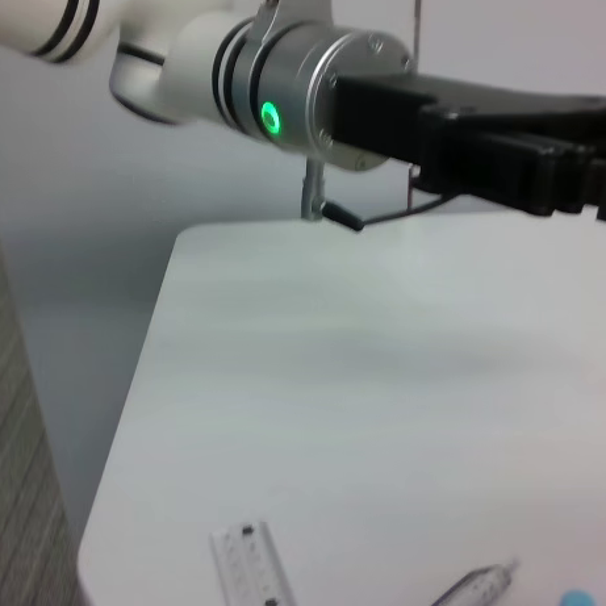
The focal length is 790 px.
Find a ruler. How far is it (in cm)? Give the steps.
Position in the image: (253, 576)
Opposite edges: (219, 578), (279, 561)
Apparent span = √((279 − 219)² + (578 − 561)²) = 62 px
Physical span ≈ 3.0 cm
Distance from the camera = focal length × physical span ÷ apparent span = 790 × 3.0 ÷ 62 = 38.2 cm
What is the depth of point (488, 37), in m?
0.663
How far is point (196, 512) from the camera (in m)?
0.418
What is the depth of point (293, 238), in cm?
69.8
